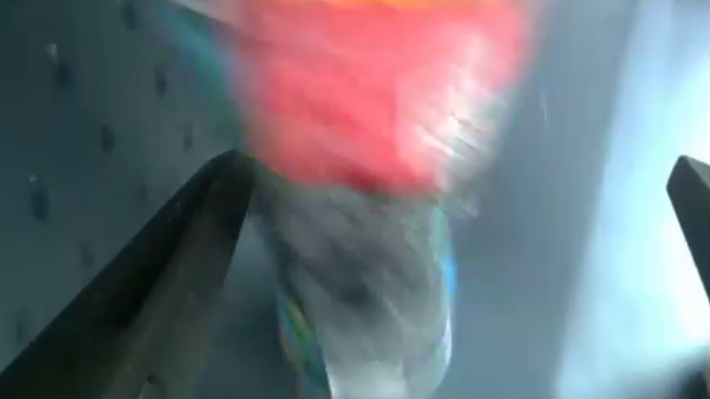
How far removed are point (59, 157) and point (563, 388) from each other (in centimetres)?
17.9

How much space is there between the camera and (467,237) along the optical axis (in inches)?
9.06

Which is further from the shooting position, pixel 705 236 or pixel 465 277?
pixel 465 277

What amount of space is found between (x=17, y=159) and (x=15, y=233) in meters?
0.019

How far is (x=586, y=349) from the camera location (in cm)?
20.1

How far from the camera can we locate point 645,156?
26.1 cm

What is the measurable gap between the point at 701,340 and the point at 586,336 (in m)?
0.049

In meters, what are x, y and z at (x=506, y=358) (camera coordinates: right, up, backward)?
(0.058, -0.061, -0.199)

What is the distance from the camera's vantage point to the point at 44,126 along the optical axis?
135mm

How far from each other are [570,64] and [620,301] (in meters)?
0.152

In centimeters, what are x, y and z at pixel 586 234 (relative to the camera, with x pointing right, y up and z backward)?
(10.5, -1.6, -23.2)

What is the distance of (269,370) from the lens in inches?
7.92

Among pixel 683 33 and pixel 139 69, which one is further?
pixel 683 33

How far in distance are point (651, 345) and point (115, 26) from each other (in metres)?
0.216

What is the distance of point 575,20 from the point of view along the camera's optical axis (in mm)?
327

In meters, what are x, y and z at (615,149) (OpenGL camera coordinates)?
(0.136, 0.026, -0.263)

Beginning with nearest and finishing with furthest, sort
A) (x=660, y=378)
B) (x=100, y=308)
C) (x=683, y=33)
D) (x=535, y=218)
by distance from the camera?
(x=100, y=308)
(x=660, y=378)
(x=535, y=218)
(x=683, y=33)

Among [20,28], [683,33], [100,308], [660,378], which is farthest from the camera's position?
[683,33]

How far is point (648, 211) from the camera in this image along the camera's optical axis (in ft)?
0.788

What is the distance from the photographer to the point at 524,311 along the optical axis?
0.210m

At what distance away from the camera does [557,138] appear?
0.874 feet

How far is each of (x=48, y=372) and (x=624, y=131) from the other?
27.6 centimetres

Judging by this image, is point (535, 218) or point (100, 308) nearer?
point (100, 308)
